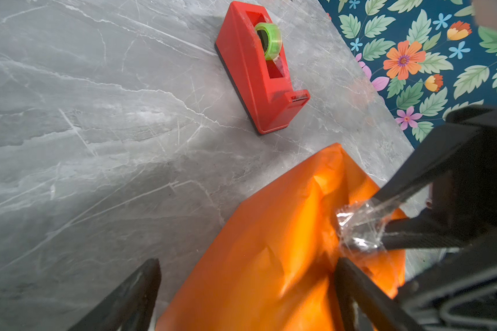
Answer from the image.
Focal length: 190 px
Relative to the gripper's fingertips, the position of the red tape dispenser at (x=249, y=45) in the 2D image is higher.
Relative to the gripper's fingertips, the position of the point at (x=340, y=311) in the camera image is lower.
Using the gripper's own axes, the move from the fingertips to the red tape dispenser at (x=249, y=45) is 0.2cm left, 9.5cm up and 21.0cm forward.
